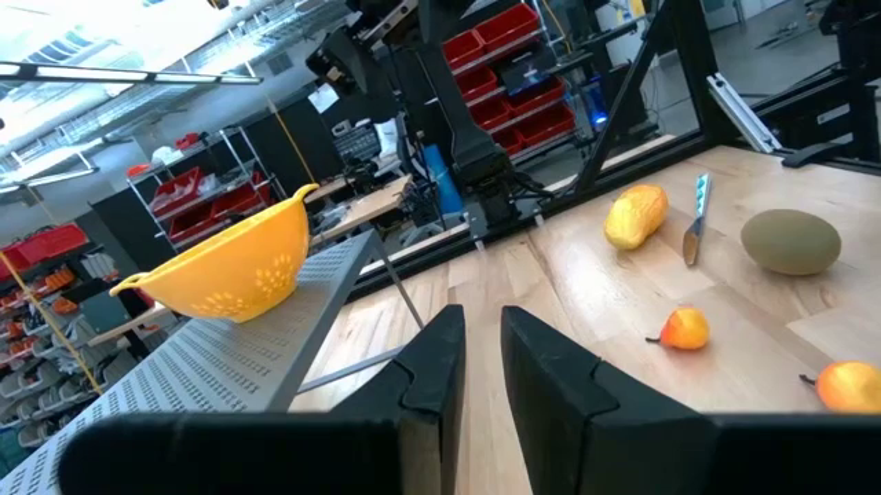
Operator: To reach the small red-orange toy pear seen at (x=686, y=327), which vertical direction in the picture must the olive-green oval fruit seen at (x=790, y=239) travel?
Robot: Down.
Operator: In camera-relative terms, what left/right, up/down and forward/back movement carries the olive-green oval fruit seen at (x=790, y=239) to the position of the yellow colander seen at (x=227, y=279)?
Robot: 44.0 cm left / 3.1 cm down / 0.6 cm back.
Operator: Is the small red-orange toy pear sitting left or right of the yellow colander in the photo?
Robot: Right.
